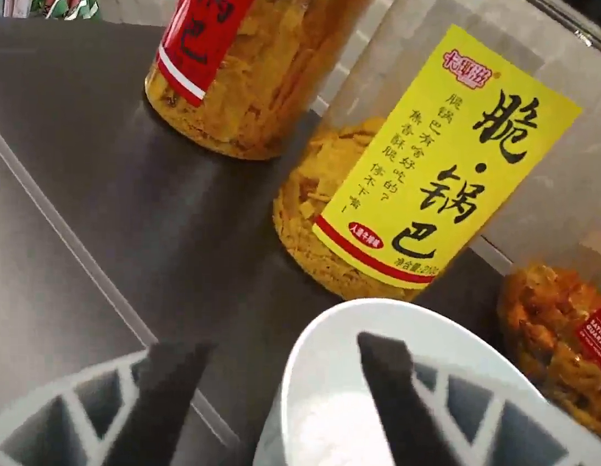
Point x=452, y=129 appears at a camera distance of 0.203 m.
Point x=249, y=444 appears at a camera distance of 0.177 m.
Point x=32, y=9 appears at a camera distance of 0.561 m.
